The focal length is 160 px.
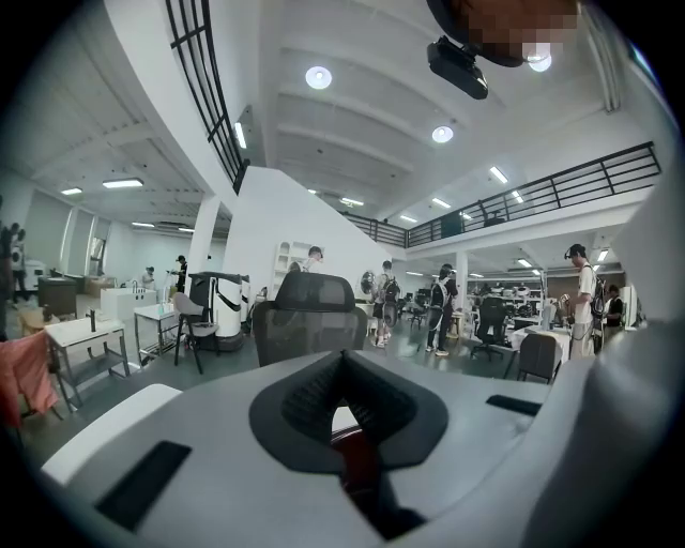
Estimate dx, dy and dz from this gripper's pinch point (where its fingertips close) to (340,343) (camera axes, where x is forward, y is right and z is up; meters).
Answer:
(0.596, -0.003, -0.284)

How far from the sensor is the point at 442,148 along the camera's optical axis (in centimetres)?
435.5

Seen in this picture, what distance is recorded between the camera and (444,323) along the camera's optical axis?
258.6 centimetres

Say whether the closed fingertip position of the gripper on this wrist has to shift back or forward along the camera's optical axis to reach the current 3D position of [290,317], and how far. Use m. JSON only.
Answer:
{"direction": "forward", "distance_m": 0.549}

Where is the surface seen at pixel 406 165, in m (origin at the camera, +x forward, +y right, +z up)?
(5.488, 2.606, 4.108)

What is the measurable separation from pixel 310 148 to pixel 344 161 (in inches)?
52.89

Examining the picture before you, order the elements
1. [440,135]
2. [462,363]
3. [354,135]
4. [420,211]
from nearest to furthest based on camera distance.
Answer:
[462,363], [440,135], [354,135], [420,211]

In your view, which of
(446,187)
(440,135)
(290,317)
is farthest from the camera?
(446,187)

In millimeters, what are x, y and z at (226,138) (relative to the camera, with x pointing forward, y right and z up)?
(2188, -2147, 2487)

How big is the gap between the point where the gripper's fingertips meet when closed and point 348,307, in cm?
64.5

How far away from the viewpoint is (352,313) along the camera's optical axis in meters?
0.76

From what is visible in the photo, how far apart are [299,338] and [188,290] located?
7.378 feet

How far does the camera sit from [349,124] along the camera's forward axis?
13.974 feet

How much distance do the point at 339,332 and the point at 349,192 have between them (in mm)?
7301

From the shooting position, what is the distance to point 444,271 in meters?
2.80

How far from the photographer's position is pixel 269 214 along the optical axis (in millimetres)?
3369

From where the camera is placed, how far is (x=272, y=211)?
3.40 meters

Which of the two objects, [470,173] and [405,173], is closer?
[470,173]

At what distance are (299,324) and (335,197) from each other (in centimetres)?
719.6

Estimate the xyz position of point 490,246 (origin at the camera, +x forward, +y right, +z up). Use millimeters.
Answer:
(3042, 3606, 549)

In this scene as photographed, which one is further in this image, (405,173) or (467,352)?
(405,173)

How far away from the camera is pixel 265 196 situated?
339.2 cm

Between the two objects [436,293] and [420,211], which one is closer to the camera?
[436,293]

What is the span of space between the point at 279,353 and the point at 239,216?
3.60 m

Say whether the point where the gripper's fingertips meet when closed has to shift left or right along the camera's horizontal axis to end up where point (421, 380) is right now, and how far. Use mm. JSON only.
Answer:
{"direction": "right", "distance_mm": 31}

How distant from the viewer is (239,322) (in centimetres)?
207.6

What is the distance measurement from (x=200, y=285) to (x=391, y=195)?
24.559 feet
